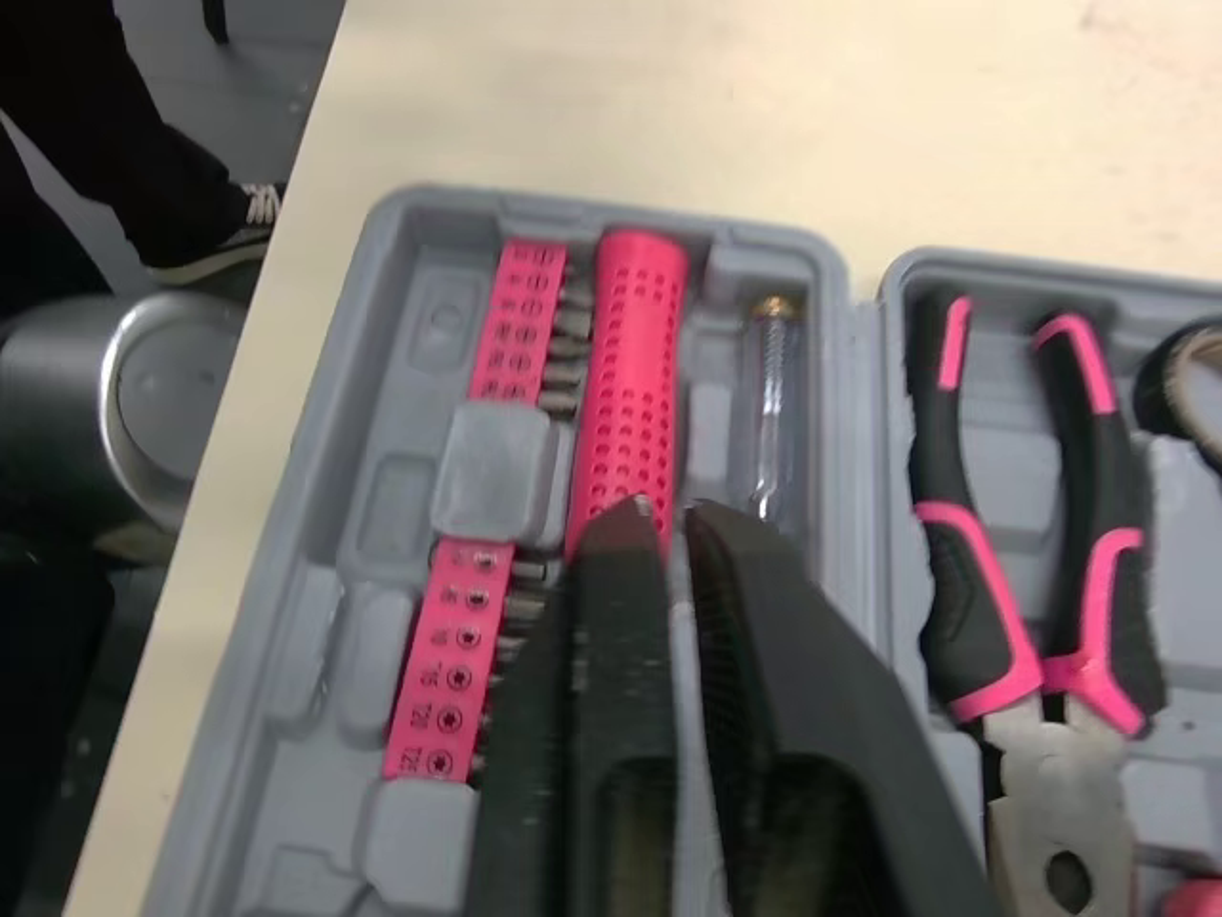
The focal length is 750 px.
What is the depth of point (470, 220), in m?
0.19
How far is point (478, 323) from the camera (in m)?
0.19
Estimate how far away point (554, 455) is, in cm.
16.5
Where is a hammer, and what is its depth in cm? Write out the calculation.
Location: (634, 354)
Opposite edges: (585, 392), (677, 401)
Span in the image = √((677 - 585)² + (401 - 392)²) = 92 px
True span ≈ 2.1 cm
Distance = focal length · true span / span in the image = 750 · 2.1 / 92 = 17.1 cm
